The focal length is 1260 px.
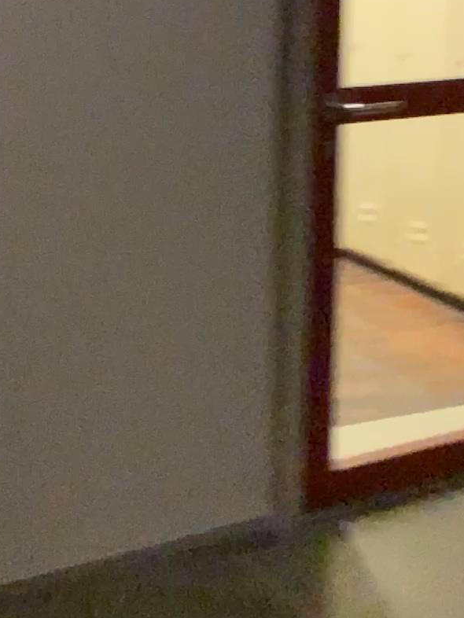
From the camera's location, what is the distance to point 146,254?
2.78 metres

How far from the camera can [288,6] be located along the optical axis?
2.76 m

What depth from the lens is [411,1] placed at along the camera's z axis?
16.1 ft

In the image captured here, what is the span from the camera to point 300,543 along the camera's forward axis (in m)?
3.11

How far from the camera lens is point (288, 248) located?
2.93 m

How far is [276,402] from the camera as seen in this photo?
9.98 feet

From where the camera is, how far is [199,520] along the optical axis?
120 inches

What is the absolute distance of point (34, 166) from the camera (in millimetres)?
2586

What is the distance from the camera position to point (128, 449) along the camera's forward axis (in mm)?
2885
